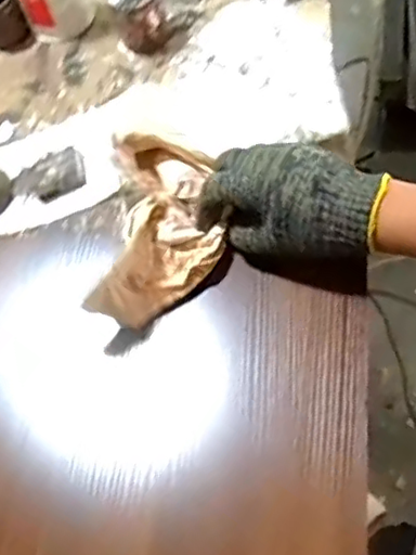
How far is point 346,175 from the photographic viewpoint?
1.646ft

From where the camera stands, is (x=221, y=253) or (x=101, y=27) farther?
(x=101, y=27)

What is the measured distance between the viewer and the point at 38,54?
89.5 centimetres

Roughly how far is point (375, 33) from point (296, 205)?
1.693 m

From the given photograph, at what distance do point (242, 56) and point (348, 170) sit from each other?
0.401 meters

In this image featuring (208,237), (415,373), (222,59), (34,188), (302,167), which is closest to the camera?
(302,167)

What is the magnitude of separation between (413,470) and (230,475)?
1010 mm

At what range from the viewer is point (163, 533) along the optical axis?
511 millimetres

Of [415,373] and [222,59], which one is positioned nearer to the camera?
[222,59]

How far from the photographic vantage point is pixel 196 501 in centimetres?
52.1

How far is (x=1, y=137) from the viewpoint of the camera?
0.848m

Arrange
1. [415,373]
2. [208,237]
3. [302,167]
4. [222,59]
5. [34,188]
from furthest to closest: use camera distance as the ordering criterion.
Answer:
[415,373] > [222,59] > [34,188] > [208,237] > [302,167]

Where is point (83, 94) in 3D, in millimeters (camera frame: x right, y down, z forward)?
(-154, -227, 860)

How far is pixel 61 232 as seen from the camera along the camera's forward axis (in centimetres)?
75.9

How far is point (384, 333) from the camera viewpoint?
1.482 meters

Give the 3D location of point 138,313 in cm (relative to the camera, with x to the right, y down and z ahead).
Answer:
(-5.4, 2.9, 52.6)

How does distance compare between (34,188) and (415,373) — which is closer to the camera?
(34,188)

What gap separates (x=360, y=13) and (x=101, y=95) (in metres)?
1.380

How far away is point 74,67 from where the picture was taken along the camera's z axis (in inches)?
35.02

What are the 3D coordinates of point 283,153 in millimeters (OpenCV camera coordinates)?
(57, -93, 509)

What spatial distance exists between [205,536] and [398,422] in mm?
1035

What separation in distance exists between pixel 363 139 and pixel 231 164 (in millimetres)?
1354

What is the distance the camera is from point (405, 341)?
148.7 centimetres
